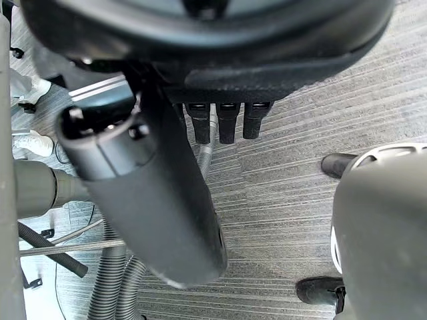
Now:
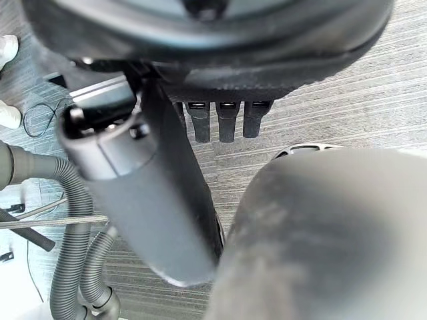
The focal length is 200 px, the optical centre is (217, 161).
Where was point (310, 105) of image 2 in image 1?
[342, 114]
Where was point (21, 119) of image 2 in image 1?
[53, 147]
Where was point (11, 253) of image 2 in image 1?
[40, 280]
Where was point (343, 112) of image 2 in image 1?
[379, 118]
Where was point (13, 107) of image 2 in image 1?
[46, 136]
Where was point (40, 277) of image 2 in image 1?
[67, 304]
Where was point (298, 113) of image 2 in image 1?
[329, 123]
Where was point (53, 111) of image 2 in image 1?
hidden
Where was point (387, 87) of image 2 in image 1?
[425, 90]
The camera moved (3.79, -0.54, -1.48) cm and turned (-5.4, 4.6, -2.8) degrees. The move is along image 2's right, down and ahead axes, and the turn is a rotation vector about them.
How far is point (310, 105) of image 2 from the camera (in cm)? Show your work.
In image 1: (342, 114)
Lens distortion: small
With the camera's turn undone = (342, 114) rotated by (5.4, -4.6, 2.8) degrees = (326, 102)
Disparity in x = 326 - 310 = 16 px
Pixels from centre = 326 - 217 = 109 px
Depth = (focal length * move right - pixels from centre * move ahead) / disparity = (200 * 3.79 - 109 * (-1.48)) / 16 = (758 - (-161.32)) / 16 = 919.32 / 16 = 57.5 cm
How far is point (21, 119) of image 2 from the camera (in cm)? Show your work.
In image 1: (53, 147)
Lens distortion: small
With the camera's turn undone = (53, 147) rotated by (5.4, -4.6, 2.8) degrees = (23, 117)
Disparity in x = 23 - 21 = 2 px, too small to triangulate
Depth by eye ≈ 103.8 cm
